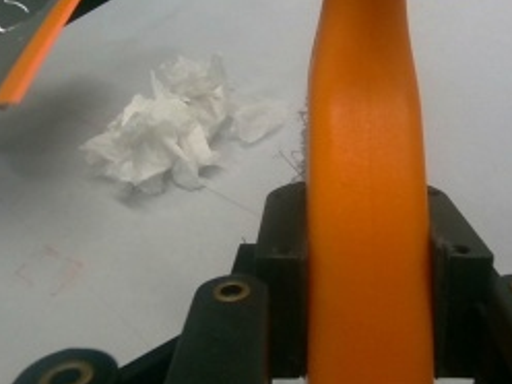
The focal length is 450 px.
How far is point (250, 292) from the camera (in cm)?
7.2
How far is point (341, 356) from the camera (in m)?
0.08
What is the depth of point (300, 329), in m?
0.08
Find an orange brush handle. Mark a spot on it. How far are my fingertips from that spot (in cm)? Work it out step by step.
Where the fingertips would meet: at (348, 228), depth ≈ 11.2 cm
Orange brush handle: at (370, 333), depth ≈ 7.7 cm
Ahead = object depth - fingertip depth = 7.7 - 11.2 = -3.5 cm
Right of the fingertips ≈ 0.1 cm
Down from the fingertips ≈ 1.5 cm
Distance = √(ahead² + right² + down²) = √((-3.5)² + 0.1² + 1.5²) = 3.8 cm
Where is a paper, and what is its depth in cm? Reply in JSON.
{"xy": [153, 143], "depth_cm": 29.1}
